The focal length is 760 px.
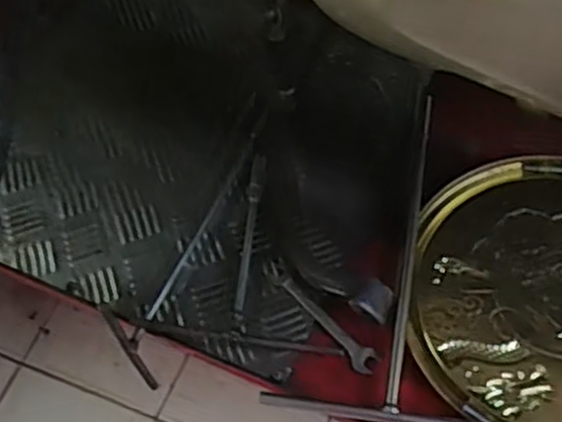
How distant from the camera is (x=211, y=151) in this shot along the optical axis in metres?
0.722

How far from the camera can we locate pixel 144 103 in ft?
2.560

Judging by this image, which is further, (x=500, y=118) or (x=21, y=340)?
(x=21, y=340)

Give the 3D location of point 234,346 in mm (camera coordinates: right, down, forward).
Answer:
(-38, 112, 631)

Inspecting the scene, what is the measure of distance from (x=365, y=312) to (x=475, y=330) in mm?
93

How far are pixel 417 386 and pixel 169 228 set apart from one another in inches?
10.34

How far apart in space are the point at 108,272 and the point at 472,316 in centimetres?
31.7

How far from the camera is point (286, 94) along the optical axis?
0.626m

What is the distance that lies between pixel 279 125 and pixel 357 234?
0.116 metres

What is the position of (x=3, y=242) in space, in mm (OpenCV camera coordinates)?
(-256, 29, 706)

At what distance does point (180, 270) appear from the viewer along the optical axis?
666mm

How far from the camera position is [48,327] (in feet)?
3.331

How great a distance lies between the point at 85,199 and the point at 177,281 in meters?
0.133

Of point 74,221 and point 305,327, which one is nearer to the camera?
point 305,327

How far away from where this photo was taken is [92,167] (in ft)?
2.433

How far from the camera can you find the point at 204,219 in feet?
2.271

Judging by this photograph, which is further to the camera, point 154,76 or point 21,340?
point 21,340

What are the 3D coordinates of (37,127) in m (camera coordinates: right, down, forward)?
(-0.252, -0.086, 0.792)

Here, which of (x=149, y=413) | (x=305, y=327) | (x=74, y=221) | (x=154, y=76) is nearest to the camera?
(x=305, y=327)

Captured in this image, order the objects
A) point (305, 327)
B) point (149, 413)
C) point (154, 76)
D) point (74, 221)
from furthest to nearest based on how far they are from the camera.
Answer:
point (149, 413), point (154, 76), point (74, 221), point (305, 327)

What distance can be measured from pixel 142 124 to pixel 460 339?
375 millimetres

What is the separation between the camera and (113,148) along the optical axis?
29.69 inches

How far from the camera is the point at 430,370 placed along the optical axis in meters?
0.599
